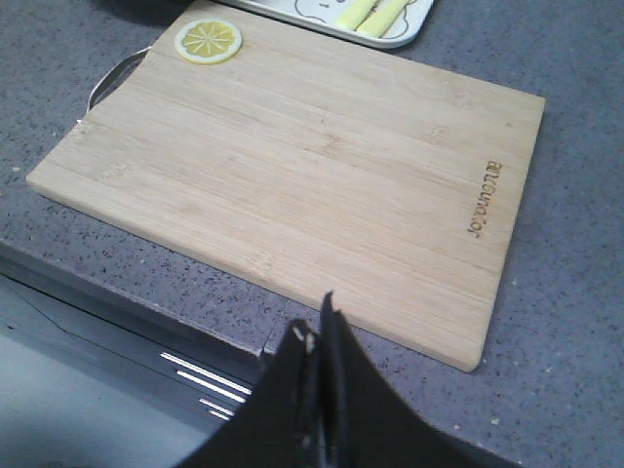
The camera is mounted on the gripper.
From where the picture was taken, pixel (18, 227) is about 0.34 m away.
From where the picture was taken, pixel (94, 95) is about 0.40 m away.
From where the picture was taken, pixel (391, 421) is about 0.07 m away.
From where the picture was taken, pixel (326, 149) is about 0.36 m away.
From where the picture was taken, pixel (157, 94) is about 0.39 m away.
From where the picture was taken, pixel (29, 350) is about 1.19 m away.
